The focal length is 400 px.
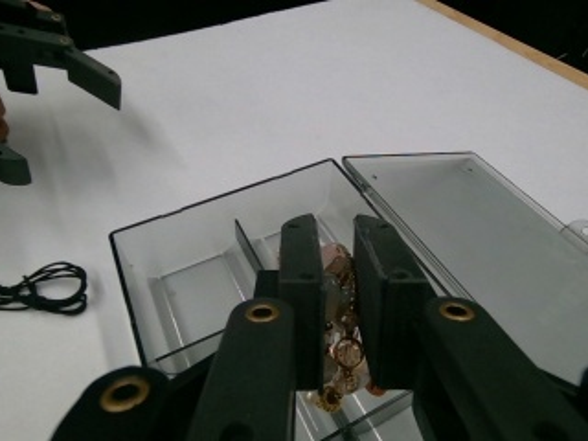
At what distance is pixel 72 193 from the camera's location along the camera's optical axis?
0.886ft

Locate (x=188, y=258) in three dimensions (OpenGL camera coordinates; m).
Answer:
(-0.059, -0.021, -0.223)

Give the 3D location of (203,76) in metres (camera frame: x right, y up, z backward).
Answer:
(-0.084, 0.134, -0.373)

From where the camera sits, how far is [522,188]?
27.2 cm

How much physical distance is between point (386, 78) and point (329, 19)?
0.139 metres

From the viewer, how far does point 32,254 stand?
0.237m

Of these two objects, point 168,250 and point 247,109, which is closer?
point 168,250

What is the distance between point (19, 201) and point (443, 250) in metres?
0.274

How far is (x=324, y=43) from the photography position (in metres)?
0.418

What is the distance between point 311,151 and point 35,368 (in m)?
0.213

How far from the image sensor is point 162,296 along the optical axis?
0.708 ft

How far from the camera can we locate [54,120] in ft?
1.068

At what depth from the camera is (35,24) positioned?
0.255 m

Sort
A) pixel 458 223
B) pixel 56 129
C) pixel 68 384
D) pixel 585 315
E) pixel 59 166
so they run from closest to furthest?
pixel 68 384 → pixel 585 315 → pixel 458 223 → pixel 59 166 → pixel 56 129

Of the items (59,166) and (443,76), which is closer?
(59,166)

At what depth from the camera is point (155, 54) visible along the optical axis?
400 millimetres
